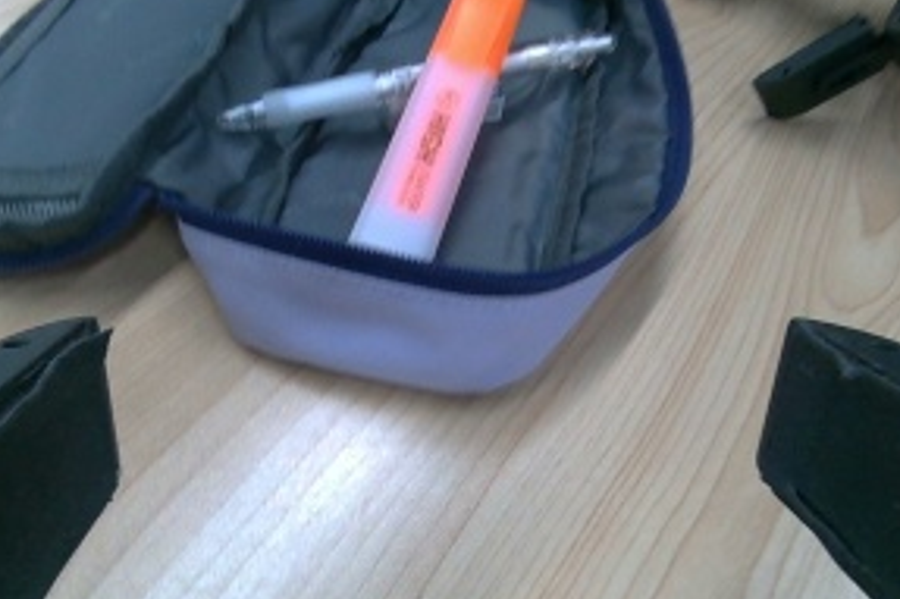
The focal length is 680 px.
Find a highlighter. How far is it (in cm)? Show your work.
Position in the image: (437, 120)
Endpoints: (408, 101), (477, 130)
Size in the image = √((477 - 408)² + (130 - 101)²) = 75 px
Real size ≈ 2.4 cm
Depth = focal length × real size / size in the image = 680 × 2.4 / 75 = 21.8 cm
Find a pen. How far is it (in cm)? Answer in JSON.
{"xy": [406, 86], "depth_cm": 23.1}
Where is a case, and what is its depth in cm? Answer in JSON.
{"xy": [421, 315], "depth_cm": 17.0}
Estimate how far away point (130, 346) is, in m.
0.198
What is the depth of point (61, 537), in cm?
8.1
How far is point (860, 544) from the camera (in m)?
0.077
